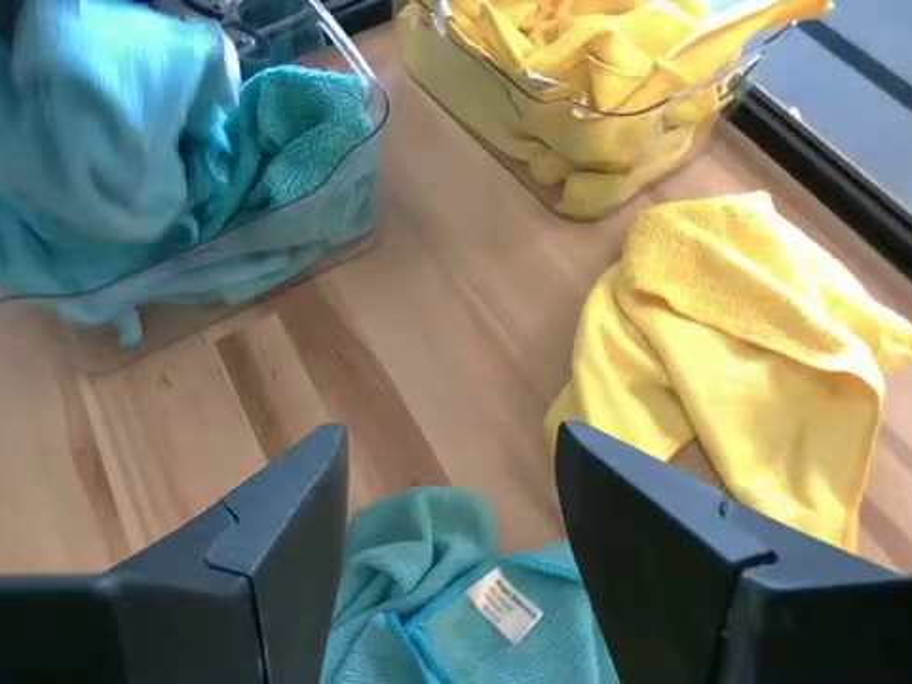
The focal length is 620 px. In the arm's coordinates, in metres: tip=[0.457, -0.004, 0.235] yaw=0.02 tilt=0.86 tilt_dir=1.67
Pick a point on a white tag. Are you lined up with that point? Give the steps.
White tag: at (494, 597)
Where the gripper would land if lowered straight down: (466, 594)
Error right in the picture ≈ 0.014 m
Error up in the picture ≈ -0.001 m
Picture right, in the arm's axes = (cos(yaw), sin(yaw)) = (cos(0.02), sin(0.02)) = (1.000, 0.020)
Picture up, in the arm's axes = (-sin(yaw), cos(yaw)) = (-0.020, 1.000)
Move = error right · picture right + error up · picture up = 0.014 · (1.000, 0.020) + (-0.001) · (-0.020, 1.000) = (0.014, -0.001) m
Goal = tip + move = (0.457, -0.004) + (0.014, -0.001) = (0.471, -0.005) m
Distance to move = √(0.014² + (-0.001)²) = 0.014 m
Lined up (within 0.02 m)? 0.014 < 0.02, so yes
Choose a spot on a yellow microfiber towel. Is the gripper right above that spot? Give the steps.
Yellow microfiber towel: at (740, 342)
Where the gripper would land if lowered straight down: (466, 594)
Error right in the picture ≈ 0.164 m
Error up in the picture ≈ 0.134 m
Picture right, in the arm's axes = (cos(yaw), sin(yaw)) = (cos(0.02), sin(0.02)) = (1.000, 0.020)
Picture up, in the arm's axes = (-sin(yaw), cos(yaw)) = (-0.020, 1.000)
Move = error right · picture right + error up · picture up = 0.164 · (1.000, 0.020) + 0.134 · (-0.020, 1.000) = (0.161, 0.137) m
Goal = tip + move = (0.457, -0.004) + (0.161, 0.137) = (0.618, 0.133) m
Distance to move = √(0.161² + 0.137²) = 0.211 m
Lined up (within 0.02 m)? 0.211 ≥ 0.02, so no
